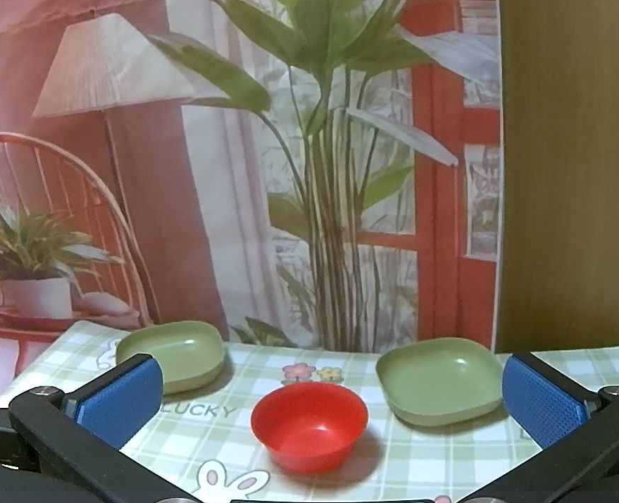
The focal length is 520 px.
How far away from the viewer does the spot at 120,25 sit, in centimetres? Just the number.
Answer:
59.7
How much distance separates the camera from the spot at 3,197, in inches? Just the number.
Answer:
28.8
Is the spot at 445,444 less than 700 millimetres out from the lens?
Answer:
Yep
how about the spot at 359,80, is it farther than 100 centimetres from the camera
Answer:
Nope
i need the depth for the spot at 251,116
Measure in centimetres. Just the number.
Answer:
64.0
